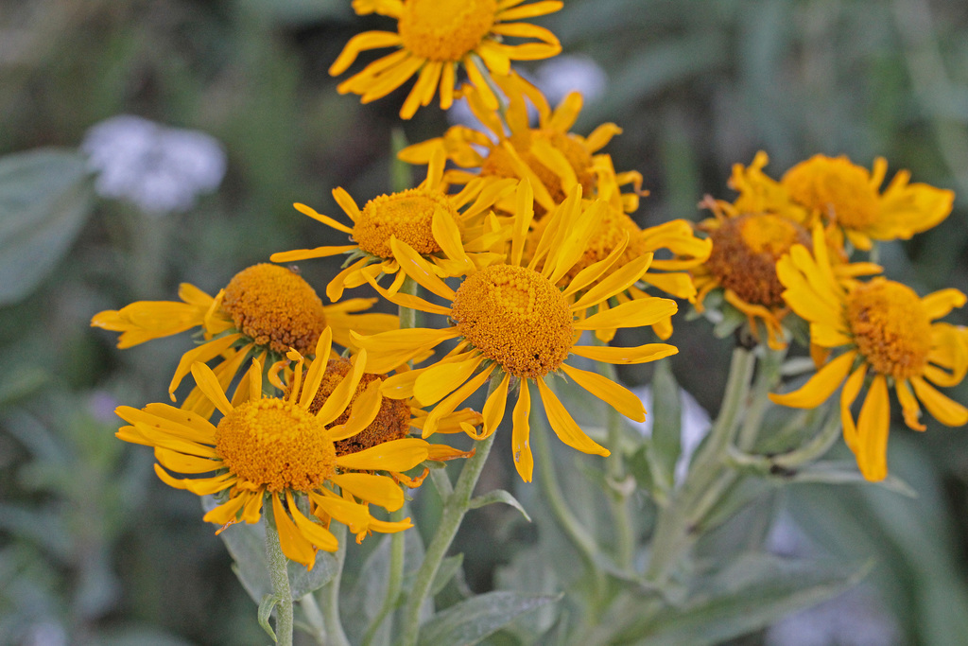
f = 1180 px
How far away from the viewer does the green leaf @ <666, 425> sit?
11.6 inches.
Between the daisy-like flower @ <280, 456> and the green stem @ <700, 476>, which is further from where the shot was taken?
The green stem.
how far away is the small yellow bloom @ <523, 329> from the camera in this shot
8.4 inches.
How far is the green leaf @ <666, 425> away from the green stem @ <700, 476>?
0.6 inches.
